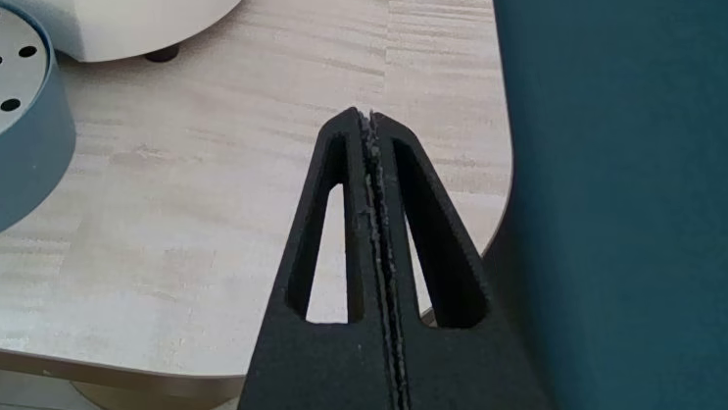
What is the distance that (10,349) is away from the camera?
0.23 metres

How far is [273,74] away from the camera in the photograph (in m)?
0.35

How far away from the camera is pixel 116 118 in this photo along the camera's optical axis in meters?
0.31

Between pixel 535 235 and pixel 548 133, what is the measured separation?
14.3cm

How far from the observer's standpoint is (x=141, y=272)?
0.856 ft

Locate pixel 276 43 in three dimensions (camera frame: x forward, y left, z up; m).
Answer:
(0.363, 0.052, 0.094)

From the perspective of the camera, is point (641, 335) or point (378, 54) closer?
point (378, 54)

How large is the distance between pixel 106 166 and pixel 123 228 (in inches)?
1.51

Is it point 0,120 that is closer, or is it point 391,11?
point 0,120

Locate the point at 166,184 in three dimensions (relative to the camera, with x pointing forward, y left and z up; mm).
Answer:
(290, 94, 9)

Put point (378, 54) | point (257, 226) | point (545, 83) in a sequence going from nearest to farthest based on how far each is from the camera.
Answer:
point (257, 226) < point (378, 54) < point (545, 83)

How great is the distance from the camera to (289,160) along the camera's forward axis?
0.31 metres

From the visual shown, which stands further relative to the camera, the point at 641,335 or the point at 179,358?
the point at 641,335

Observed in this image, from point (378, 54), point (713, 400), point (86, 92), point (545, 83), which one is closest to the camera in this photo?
point (86, 92)

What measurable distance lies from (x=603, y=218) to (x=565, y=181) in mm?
55

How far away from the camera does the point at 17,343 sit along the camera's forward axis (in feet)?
0.77

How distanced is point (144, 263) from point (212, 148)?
7.1cm

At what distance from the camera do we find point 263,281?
267 mm

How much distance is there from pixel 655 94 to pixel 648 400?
41.0cm

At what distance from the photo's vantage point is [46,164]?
0.878ft

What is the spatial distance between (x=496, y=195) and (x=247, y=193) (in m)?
0.12

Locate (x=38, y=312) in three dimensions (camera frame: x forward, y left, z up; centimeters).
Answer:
(24.3, 12.9, -4.3)

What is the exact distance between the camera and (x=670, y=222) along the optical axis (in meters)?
0.69
